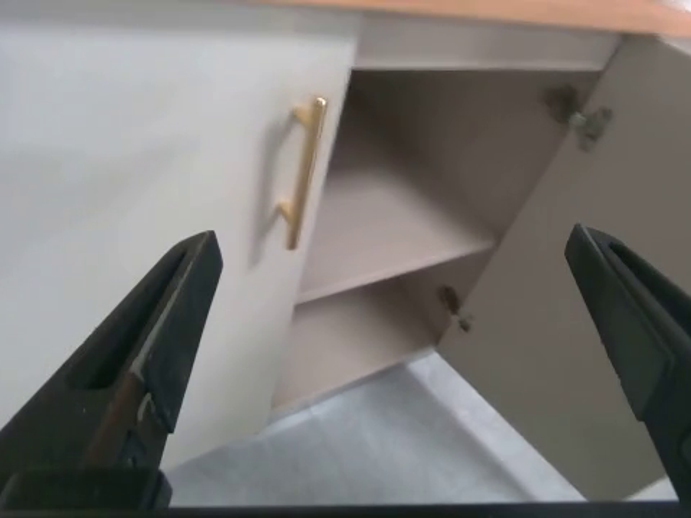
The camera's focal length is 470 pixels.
Query: checking depth order, the surface at x=395, y=138 or the surface at x=652, y=196 nearer the camera? Answer in a sentence.
Result: Measured from the camera, the closer of the surface at x=395, y=138 and the surface at x=652, y=196 is the surface at x=652, y=196.
Query: Work out which of the surface at x=314, y=41 and the surface at x=494, y=135 is closer to the camera. Answer in a sentence.
Result: Between the surface at x=314, y=41 and the surface at x=494, y=135, the one that comes first in depth is the surface at x=314, y=41.
Query: Say how far the surface at x=395, y=138 is from the surface at x=626, y=226. Answer in a sentence.
Result: The distance separating the surface at x=395, y=138 and the surface at x=626, y=226 is roughly 42.7 cm.
Query: Say how much deeper the surface at x=546, y=232 sits than the surface at x=632, y=110. Answer in a sentence.
Result: The depth offset of the surface at x=546, y=232 relative to the surface at x=632, y=110 is 12.3 cm.
Query: Determine whether the surface at x=626, y=226 is located at a distance greater than 140 cm from the camera. True or false?
Result: False.
Query: Tell me the distance between the surface at x=314, y=41 and the surface at x=494, y=135. Answer in a sentence.
Result: As the crow flies, the surface at x=314, y=41 to the surface at x=494, y=135 is 43.5 cm.
